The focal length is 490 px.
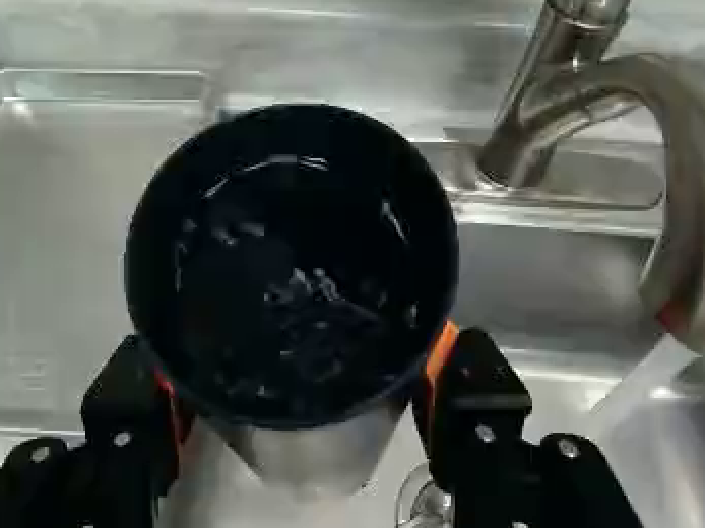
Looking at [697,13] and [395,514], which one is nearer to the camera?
[697,13]

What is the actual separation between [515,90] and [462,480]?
311 millimetres

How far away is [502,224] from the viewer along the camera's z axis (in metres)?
0.416

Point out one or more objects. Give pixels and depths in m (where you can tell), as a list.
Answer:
- tray (39, 287): 0.340 m
- cup (291, 275)

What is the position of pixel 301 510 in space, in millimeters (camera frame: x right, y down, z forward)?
(-49, 231, 477)

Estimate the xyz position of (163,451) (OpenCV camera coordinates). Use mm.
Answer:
(-51, 51, 131)

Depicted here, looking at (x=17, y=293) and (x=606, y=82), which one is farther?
(x=17, y=293)

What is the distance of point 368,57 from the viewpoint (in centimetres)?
42.5

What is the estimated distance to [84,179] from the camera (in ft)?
1.300

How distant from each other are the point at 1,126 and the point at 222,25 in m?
0.230

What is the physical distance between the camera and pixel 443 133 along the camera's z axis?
0.458 metres

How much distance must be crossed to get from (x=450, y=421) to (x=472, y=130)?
1.248 feet

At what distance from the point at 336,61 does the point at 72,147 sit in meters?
0.254

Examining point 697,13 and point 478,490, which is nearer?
point 478,490

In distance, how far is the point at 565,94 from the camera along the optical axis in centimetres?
29.8

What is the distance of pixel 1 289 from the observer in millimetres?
336

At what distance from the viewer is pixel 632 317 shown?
514mm

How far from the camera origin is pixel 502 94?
453 millimetres
